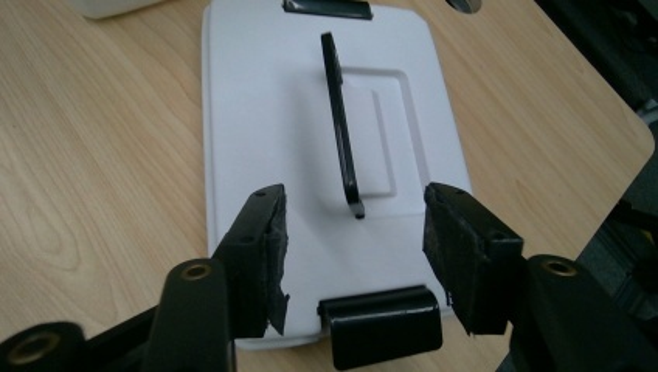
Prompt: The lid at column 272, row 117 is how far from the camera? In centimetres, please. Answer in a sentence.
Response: The camera sees the lid at column 272, row 117 at a depth of 21.1 centimeters.

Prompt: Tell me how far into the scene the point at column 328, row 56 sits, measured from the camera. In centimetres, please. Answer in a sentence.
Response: Seen from the camera, the point at column 328, row 56 lies at a depth of 20.2 centimeters.

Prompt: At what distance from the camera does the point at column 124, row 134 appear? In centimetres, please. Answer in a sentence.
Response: The point at column 124, row 134 appears at a camera distance of 20.9 centimeters.

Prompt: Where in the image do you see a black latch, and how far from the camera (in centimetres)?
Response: column 380, row 321, 17.7 centimeters

